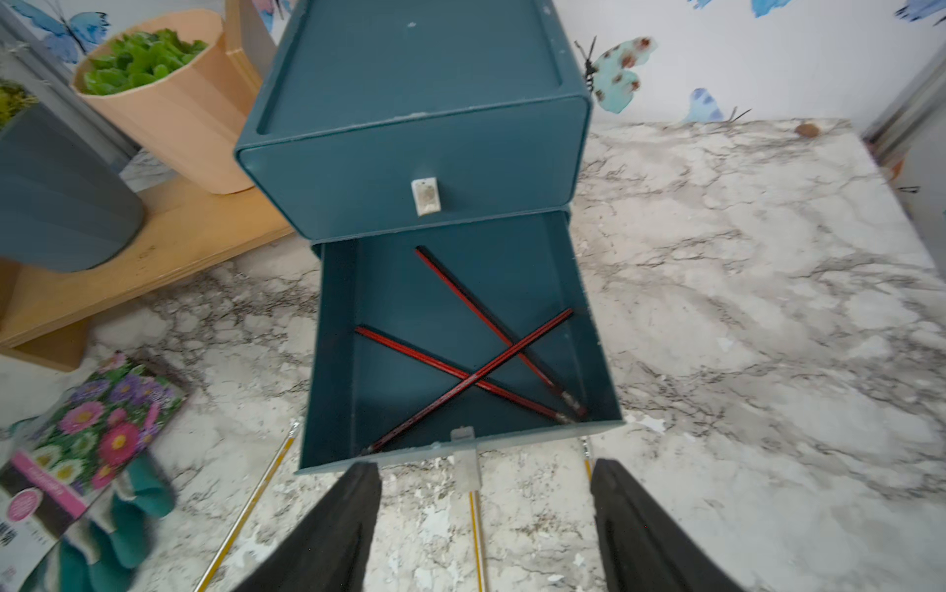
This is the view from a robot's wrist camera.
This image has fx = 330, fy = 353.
For a straight-on approach to the top drawer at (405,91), what lateral and vertical repositioning does the gripper need first?
Approximately 4.0 cm to the left and 9.9 cm up.
Moving forward 30 cm along where it's aimed, does the hand stay short of the top drawer? Reply YES or NO.
NO.
